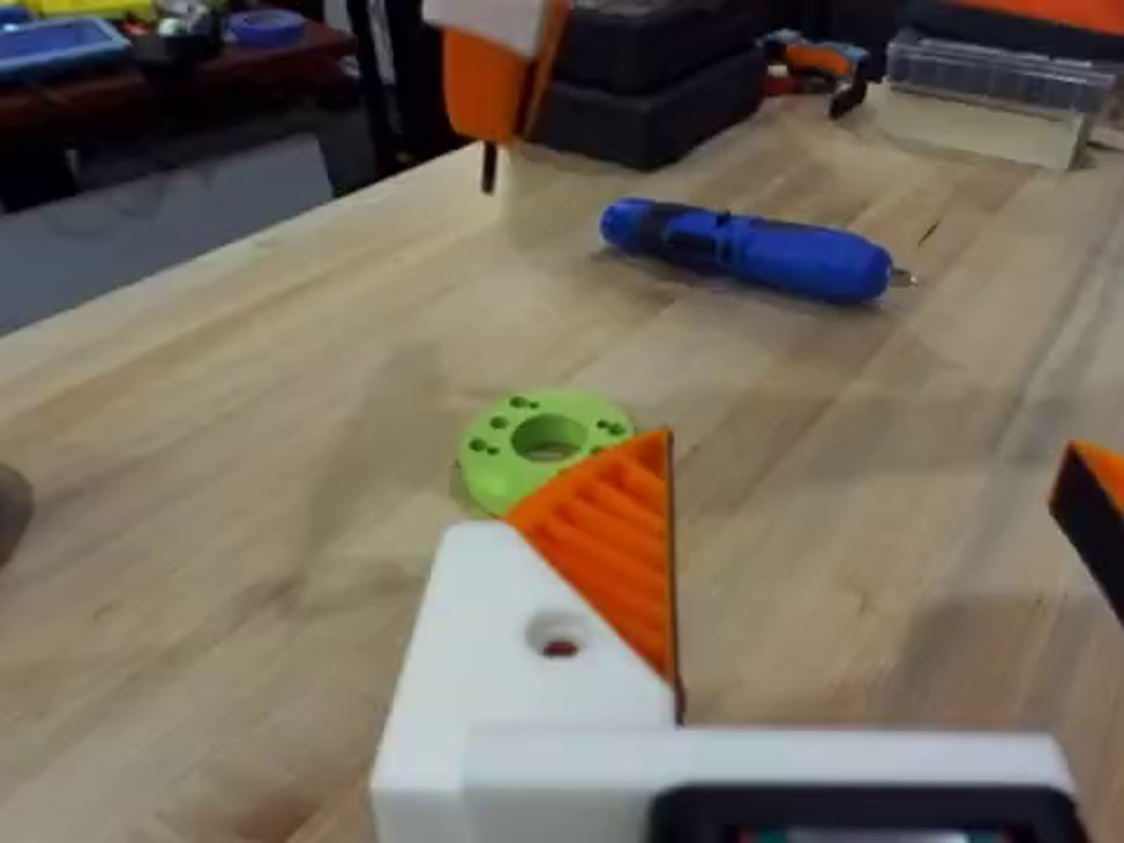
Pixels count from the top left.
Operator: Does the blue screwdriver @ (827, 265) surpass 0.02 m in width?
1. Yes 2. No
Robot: 1
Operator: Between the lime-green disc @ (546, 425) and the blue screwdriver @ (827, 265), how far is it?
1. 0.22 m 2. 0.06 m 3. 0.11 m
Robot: 1
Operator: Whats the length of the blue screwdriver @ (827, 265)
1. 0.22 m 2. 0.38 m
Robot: 1
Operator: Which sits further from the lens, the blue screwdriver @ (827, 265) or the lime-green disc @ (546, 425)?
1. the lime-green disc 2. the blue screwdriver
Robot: 2
